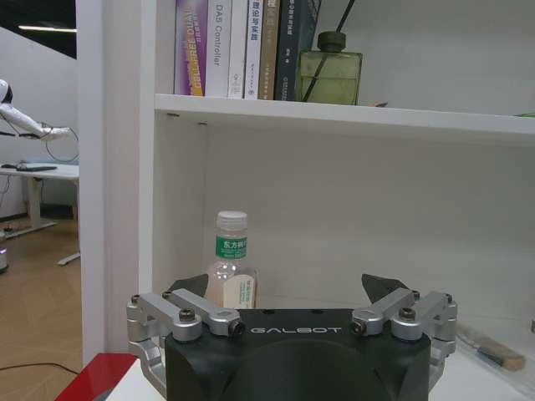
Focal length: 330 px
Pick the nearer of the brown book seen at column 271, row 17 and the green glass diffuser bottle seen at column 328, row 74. brown book
